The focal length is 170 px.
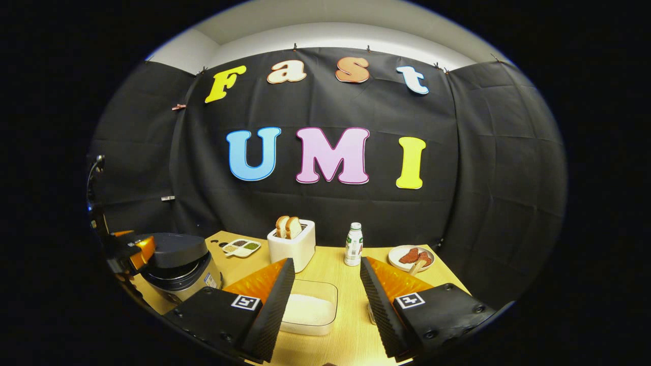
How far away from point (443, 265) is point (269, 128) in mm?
1116

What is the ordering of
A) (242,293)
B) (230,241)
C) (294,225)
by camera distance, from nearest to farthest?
1. (242,293)
2. (294,225)
3. (230,241)

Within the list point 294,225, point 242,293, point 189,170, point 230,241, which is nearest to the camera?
point 242,293

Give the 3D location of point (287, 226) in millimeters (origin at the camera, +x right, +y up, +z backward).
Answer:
(-128, -153, -524)

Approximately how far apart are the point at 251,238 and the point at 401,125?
106.6 centimetres

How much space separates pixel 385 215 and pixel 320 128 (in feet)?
2.03

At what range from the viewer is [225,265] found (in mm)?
478

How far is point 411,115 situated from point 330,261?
0.95 metres

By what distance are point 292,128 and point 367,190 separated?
535mm

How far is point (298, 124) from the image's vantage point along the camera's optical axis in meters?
0.79

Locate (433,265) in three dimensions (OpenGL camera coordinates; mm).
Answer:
(434, -361, -480)

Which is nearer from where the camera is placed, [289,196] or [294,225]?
[294,225]

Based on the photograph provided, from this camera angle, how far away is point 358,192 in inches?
31.97

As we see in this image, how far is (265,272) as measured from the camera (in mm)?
113

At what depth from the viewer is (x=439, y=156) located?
0.78 metres

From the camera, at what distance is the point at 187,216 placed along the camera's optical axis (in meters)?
0.78

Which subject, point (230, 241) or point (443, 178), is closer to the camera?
point (230, 241)

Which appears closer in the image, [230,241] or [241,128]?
[230,241]

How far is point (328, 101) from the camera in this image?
0.78m

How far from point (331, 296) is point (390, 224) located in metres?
0.56

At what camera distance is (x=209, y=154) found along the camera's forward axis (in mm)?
792

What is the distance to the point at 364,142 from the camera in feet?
2.58

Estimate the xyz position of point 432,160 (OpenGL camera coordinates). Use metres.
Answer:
(0.609, 0.169, -0.781)
